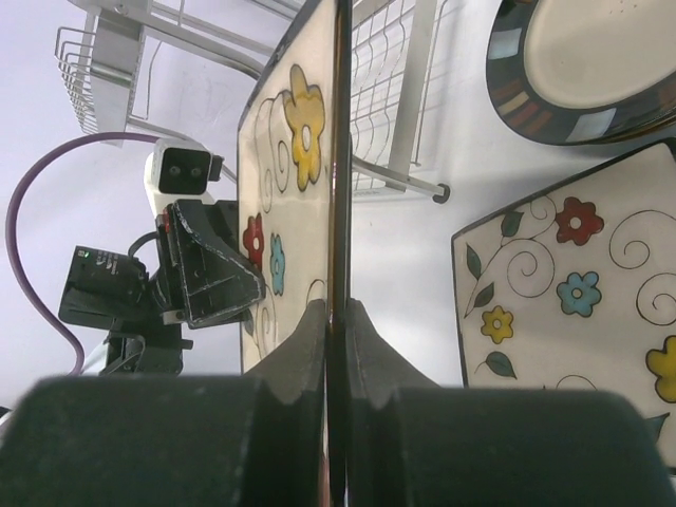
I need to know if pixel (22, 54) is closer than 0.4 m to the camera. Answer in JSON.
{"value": false}
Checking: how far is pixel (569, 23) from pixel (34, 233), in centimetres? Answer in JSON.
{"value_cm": 80.9}
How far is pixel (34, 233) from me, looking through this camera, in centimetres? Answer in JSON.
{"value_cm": 69.4}
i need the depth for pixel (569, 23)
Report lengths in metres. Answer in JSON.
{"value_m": 0.337}
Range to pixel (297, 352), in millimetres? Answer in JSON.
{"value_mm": 92}
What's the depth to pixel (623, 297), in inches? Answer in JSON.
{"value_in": 11.6}
